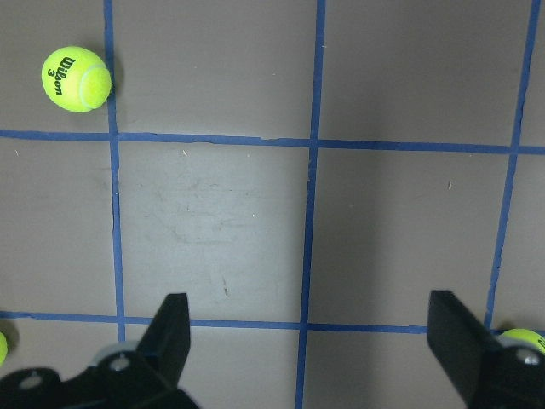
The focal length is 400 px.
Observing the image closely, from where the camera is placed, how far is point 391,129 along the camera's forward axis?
469 mm

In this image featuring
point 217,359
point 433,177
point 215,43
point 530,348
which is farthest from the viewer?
point 217,359

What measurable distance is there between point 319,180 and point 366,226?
82 millimetres

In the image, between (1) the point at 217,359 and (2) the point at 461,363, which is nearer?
(2) the point at 461,363

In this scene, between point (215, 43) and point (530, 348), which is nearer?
point (530, 348)

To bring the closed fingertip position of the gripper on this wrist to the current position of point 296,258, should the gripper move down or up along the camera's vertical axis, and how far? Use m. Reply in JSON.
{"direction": "down", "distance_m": 0.031}

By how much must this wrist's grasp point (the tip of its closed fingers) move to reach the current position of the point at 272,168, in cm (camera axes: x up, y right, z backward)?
(8.1, -2.0, -32.0)

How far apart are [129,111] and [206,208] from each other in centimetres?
14.4

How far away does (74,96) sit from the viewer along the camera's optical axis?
410mm

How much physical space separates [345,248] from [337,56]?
228 mm

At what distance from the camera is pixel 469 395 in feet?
0.255

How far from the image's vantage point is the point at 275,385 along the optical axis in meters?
0.537

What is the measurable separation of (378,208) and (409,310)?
143 millimetres

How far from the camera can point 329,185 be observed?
0.483 metres

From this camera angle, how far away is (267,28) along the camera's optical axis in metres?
0.447

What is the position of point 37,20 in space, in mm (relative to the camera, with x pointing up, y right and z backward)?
(206, -273, -446)

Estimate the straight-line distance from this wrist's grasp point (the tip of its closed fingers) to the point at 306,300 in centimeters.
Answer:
36.4

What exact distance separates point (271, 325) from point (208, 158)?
0.757ft

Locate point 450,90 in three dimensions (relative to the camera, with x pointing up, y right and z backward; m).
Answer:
(0.130, 0.197, -0.460)

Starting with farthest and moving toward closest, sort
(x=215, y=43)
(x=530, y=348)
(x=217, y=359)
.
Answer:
1. (x=217, y=359)
2. (x=215, y=43)
3. (x=530, y=348)

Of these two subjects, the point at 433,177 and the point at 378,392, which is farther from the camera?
the point at 378,392

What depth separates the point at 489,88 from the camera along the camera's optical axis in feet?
1.507

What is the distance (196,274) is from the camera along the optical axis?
0.506 metres

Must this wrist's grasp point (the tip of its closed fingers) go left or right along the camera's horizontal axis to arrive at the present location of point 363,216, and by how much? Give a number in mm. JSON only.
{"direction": "right", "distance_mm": 91}

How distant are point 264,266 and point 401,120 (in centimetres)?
24.2

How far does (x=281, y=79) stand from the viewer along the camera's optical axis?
458 mm

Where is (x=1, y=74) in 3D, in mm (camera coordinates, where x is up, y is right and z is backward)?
(149, -322, -458)
